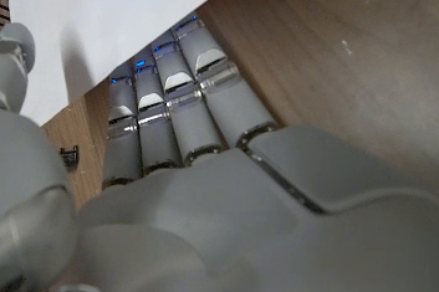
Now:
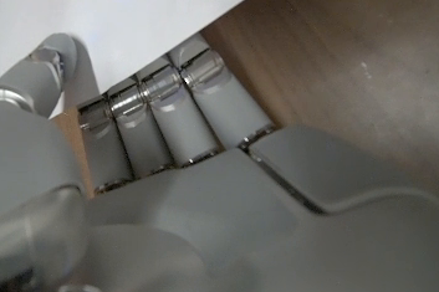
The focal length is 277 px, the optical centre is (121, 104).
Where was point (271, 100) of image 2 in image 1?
[263, 80]
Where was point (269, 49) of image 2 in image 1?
[259, 34]
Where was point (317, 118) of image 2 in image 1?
[305, 94]
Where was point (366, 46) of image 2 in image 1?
[345, 25]
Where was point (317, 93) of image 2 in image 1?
[304, 71]
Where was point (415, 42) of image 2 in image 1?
[388, 18]
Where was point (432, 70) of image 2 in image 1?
[404, 42]
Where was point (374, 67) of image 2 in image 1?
[354, 43]
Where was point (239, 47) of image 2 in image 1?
[232, 35]
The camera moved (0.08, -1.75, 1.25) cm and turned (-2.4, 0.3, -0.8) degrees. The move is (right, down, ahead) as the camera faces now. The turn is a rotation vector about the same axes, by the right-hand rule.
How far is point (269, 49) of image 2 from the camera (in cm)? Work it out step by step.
Same point in image 1: (259, 34)
Lens distortion: small, but non-square pixels can throw off triangulation
Depth: about 16.5 cm
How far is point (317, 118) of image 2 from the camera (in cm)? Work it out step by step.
Same point in image 1: (305, 94)
Lens distortion: small
Without the rotation = (305, 94) rotated by (2.4, -0.3, 0.8) degrees = (304, 85)
Disparity in y = 85 - 118 = -33 px
Pixels from centre = 85 - 104 = -19 px
Depth = (focal length * move down - pixels from centre * move ahead) / disparity = (277 * (-1.75) - (-19) * 1.25) / (-33) = (-484.75 - (-23.75)) / (-33) = -461 / (-33) = 14.0 cm
